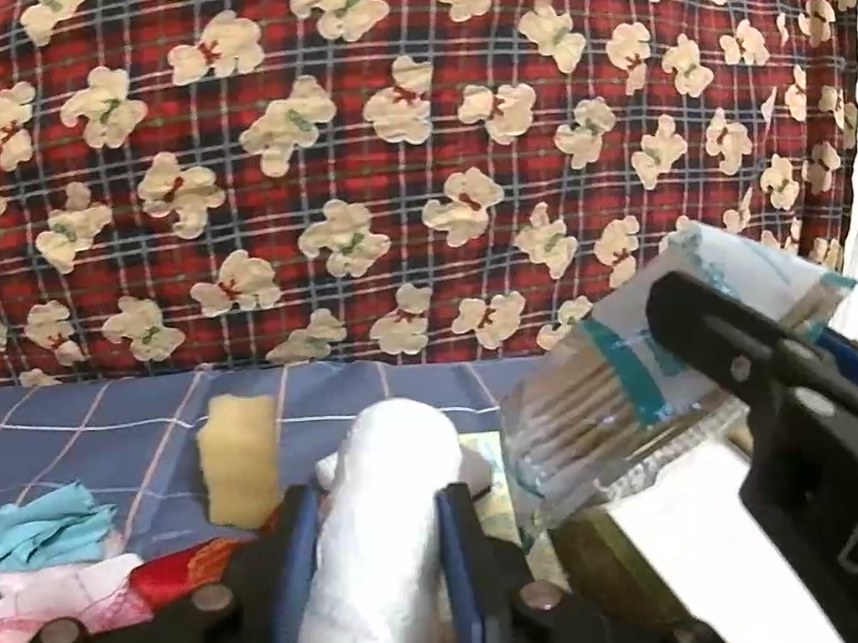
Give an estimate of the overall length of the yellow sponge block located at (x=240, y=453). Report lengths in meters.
Best guess, 0.08 m.

